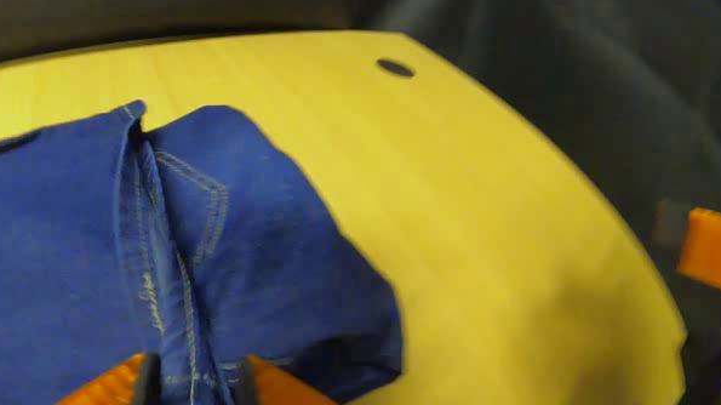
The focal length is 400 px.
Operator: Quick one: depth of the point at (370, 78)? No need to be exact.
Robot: About 0.44 meters from the camera.
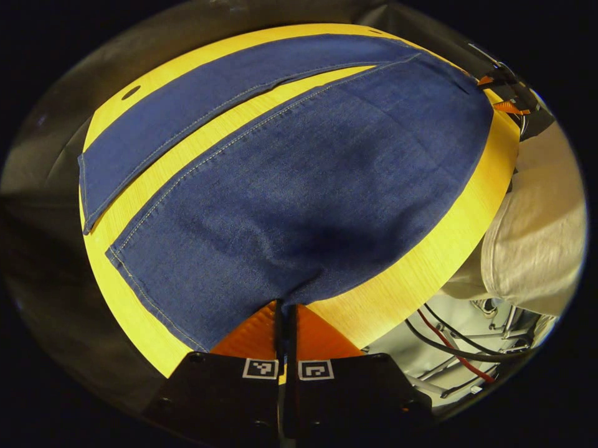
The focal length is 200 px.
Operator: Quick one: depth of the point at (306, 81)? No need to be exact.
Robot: About 0.18 meters from the camera.
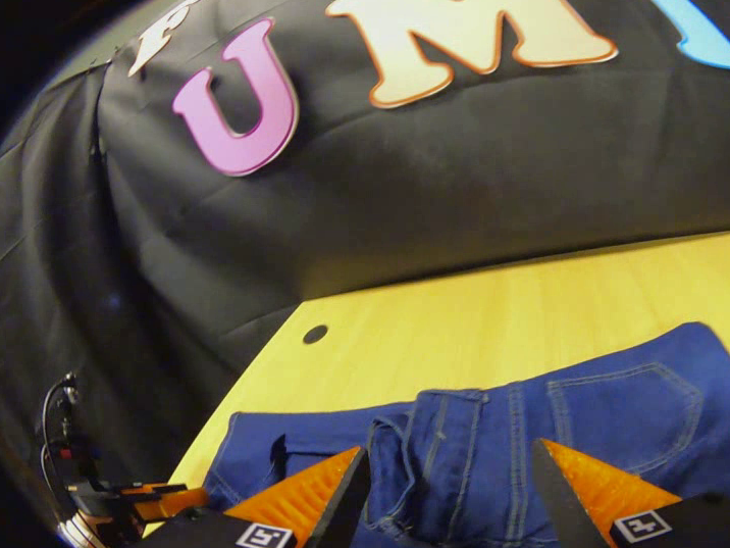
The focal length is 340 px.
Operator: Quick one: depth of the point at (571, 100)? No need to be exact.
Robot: About 0.28 meters from the camera.
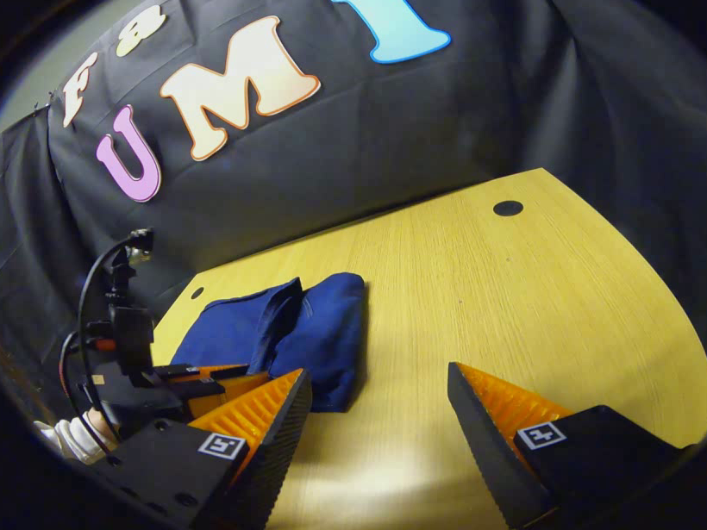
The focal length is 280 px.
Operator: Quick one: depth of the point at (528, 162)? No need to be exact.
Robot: About 0.55 meters from the camera.
